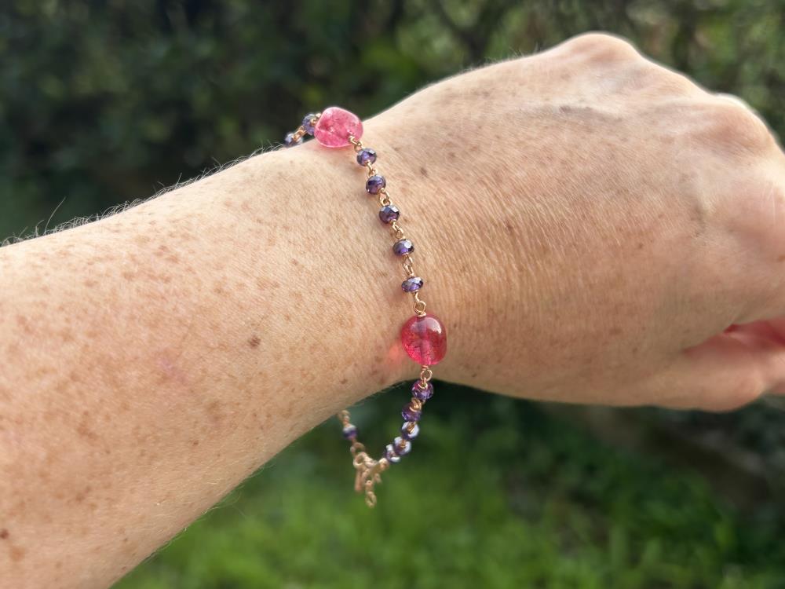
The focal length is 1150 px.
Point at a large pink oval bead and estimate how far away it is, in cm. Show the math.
Location: (424, 340)
Endpoints: (413, 316), (436, 363)
Apparent size = √((436 - 413)² + (363 - 316)²) = 52 px
Physical size ≈ 1.1 cm
Depth = focal length · physical size / apparent size = 1150 · 1.1 / 52 = 24.3 cm
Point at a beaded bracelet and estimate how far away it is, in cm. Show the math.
Location: (413, 332)
Endpoints: (350, 112), (375, 502)
Apparent size = √((375 - 350)² + (502 - 112)²) = 391 px
Physical size ≈ 8.3 cm
Depth = focal length · physical size / apparent size = 1150 · 8.3 / 391 = 24.4 cm
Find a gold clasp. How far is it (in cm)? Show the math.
Location: (367, 475)
Endpoints: (366, 452), (369, 506)
Apparent size = √((369 - 366)² + (506 - 452)²) = 54 px
Physical size ≈ 1.2 cm
Depth = focal length · physical size / apparent size = 1150 · 1.2 / 54 = 25.6 cm
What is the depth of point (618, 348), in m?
0.256
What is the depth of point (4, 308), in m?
0.202
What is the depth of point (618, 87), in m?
0.269
